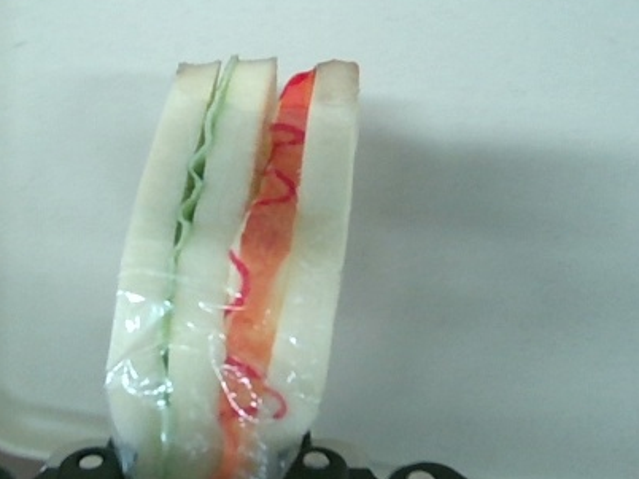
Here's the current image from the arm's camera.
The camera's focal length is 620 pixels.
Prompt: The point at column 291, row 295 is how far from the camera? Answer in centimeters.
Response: 11.8

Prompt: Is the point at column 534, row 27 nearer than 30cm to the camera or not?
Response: Yes

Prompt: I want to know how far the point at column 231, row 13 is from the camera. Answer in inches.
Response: 8.2

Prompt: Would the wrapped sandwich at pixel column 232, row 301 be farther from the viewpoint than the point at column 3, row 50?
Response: No

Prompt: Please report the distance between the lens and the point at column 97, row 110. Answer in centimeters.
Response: 22.0

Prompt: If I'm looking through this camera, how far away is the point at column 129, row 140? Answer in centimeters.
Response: 22.3

